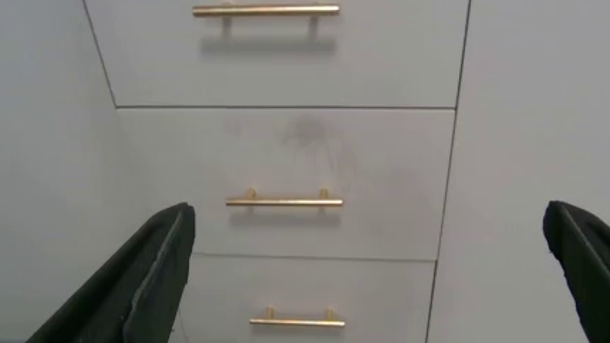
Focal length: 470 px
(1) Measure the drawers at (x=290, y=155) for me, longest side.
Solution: 15.1 in
